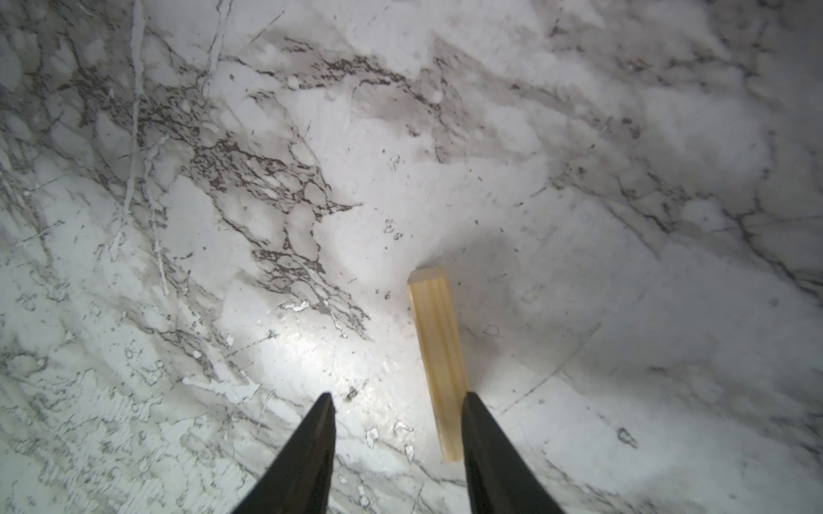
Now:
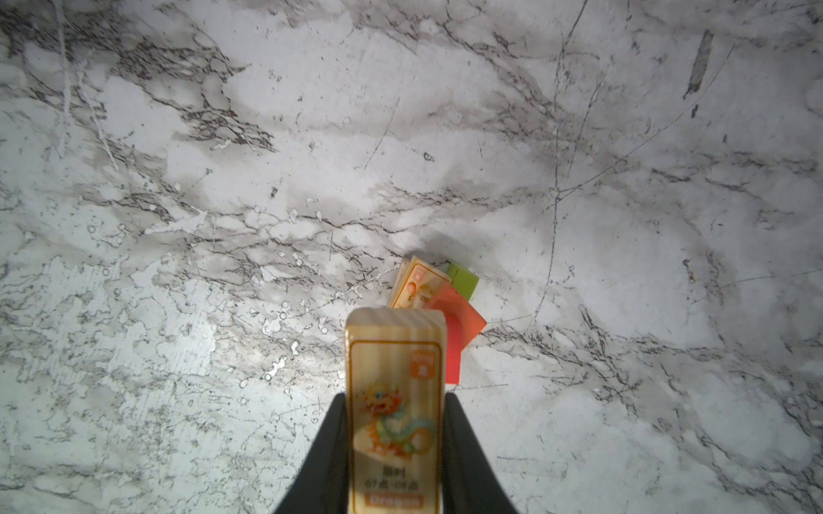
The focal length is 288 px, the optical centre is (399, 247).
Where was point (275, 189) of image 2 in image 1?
[355, 391]
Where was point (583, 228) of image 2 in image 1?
out of view
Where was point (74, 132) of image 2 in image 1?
[130, 234]
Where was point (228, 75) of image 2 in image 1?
[325, 211]
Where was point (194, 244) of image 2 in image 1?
[235, 419]
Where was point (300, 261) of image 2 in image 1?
[365, 500]
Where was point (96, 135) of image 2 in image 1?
[151, 245]
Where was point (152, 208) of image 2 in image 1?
[196, 356]
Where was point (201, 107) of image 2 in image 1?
[279, 246]
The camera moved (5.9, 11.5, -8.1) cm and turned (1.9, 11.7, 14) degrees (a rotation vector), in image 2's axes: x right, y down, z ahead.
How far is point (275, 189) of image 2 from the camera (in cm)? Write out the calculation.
In image 1: (355, 391)
Lens distortion: small
Corrected for the turn = (355, 391) rotated by (-1.9, -11.7, -14) degrees = (332, 424)
Disparity in y = 424 - 189 = 235 px
Pixels from centre = 424 - 247 = 177 px
Depth = (focal length * move down - pixels from centre * move ahead) / disparity = (288 * 11.5 - 177 * (-8.1)) / 235 = (3312 - (-1433.7)) / 235 = 4745.7 / 235 = 20.2 cm
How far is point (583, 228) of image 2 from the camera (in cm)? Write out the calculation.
In image 1: out of view, so can't triangulate
Depth by eye: about 21.6 cm
